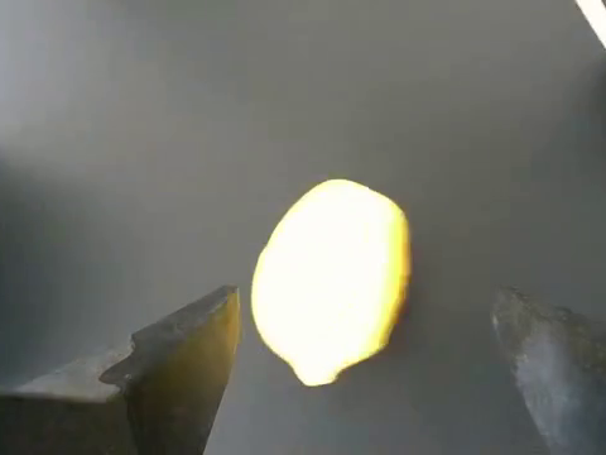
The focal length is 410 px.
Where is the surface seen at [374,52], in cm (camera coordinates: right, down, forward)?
(3.9, -9.6, 22.2)

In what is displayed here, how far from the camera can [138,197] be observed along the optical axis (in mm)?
221

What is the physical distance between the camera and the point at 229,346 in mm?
98

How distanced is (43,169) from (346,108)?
0.572ft

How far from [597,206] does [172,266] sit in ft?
0.639

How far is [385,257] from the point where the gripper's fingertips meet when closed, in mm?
21

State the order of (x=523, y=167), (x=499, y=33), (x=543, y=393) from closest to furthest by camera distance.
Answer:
(x=543, y=393)
(x=523, y=167)
(x=499, y=33)

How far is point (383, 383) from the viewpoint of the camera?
0.536 ft

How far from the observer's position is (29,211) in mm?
231

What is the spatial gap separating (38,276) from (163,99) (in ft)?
0.379

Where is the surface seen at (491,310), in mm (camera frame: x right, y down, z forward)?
(78, 34, 162)

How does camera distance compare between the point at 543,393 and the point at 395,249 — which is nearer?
the point at 543,393

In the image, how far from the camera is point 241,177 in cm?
21.5

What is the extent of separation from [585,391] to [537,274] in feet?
0.346

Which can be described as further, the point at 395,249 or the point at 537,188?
the point at 537,188

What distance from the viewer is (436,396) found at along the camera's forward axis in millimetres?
156

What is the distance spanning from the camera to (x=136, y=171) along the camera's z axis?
22.8cm

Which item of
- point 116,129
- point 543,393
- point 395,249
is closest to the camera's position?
point 543,393

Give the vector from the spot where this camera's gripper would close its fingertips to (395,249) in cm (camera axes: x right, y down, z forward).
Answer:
(1.1, -1.3, 1.8)

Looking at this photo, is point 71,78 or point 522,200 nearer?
point 522,200

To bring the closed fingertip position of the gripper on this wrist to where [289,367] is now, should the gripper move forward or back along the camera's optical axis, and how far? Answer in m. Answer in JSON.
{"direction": "forward", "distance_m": 0.064}

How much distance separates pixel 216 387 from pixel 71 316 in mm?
144

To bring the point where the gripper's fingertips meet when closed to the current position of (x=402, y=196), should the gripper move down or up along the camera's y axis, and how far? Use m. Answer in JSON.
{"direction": "up", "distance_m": 0.035}

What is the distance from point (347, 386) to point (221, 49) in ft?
0.651

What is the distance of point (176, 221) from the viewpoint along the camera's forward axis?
21.2 centimetres

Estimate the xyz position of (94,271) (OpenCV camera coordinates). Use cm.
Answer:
(-10.3, 2.2, 20.9)

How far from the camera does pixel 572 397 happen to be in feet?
0.237
